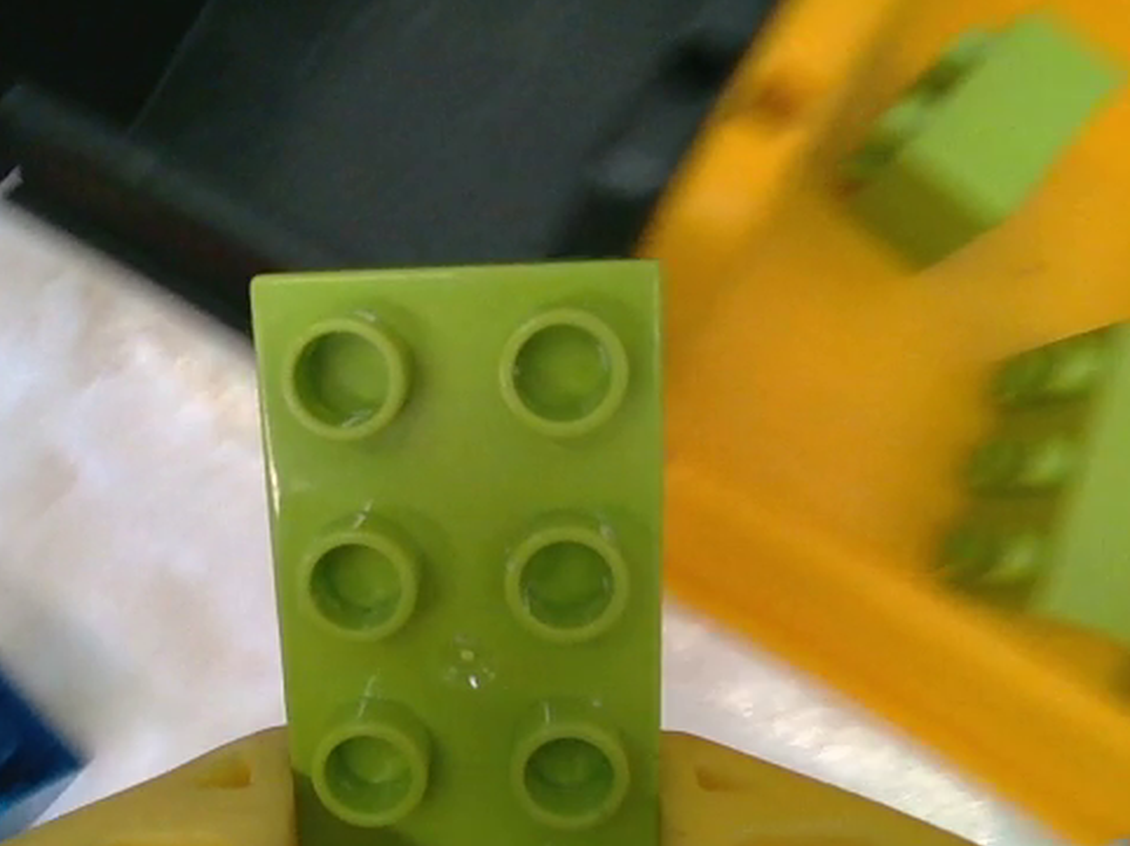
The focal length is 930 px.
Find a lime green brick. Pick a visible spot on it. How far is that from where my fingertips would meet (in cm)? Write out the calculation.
Where the fingertips would meet: at (459, 784), depth ≈ 9.3 cm
Lime green brick: at (465, 415), depth ≈ 7.2 cm
Forward = object depth - fingertip depth = 7.2 - 9.3 = -2.1 cm
Right of the fingertips ≈ 0.0 cm
Down from the fingertips ≈ -3.7 cm
Total distance = √(forward² + right² + down²) = √((-2.1)² + 0.0² + (-3.7)²) = 4.3 cm
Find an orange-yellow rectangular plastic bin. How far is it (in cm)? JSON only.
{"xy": [831, 366], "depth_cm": 17.5}
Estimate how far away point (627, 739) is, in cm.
7.5
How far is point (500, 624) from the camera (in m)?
0.07
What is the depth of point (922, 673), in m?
0.14
